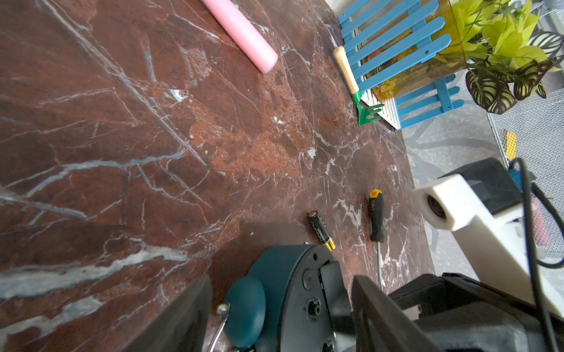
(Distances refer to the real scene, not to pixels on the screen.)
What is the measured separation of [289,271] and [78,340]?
0.111 metres

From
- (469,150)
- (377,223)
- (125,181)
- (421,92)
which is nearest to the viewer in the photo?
(125,181)

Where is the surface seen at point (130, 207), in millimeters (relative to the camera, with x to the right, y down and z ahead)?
(-91, 18, 121)

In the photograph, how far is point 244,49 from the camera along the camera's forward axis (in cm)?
21.1

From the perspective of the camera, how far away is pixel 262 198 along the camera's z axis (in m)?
0.194

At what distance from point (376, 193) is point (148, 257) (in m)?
0.346

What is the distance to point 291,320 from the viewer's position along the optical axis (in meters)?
0.119

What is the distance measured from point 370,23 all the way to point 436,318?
20.67 inches

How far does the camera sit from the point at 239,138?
191mm

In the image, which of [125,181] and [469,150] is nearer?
[125,181]

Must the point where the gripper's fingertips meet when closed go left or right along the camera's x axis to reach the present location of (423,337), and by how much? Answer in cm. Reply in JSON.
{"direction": "right", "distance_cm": 4.4}

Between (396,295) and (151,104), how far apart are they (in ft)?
0.747

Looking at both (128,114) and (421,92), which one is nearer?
(128,114)

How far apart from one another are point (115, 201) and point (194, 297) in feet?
0.258

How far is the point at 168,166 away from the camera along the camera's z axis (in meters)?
0.141

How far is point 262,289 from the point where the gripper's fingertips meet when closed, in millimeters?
39

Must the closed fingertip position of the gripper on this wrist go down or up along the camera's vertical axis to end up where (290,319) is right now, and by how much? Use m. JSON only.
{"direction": "down", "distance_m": 0.030}

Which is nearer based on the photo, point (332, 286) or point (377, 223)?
point (332, 286)

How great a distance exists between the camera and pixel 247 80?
0.708 feet

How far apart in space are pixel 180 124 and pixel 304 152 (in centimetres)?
15.2

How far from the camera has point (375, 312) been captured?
0.075 meters

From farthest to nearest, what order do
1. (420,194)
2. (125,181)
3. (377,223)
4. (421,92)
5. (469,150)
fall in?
(469,150), (421,92), (377,223), (420,194), (125,181)

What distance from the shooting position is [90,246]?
4.12 inches

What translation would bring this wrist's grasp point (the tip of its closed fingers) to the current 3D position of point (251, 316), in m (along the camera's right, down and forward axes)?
(-0.017, 0.026, 0.020)

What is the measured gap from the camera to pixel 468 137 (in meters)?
0.632

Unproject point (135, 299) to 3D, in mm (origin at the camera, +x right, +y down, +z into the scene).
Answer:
(-83, 67, 112)

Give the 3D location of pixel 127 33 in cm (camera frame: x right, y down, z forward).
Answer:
(-11.0, -9.5, 14.1)
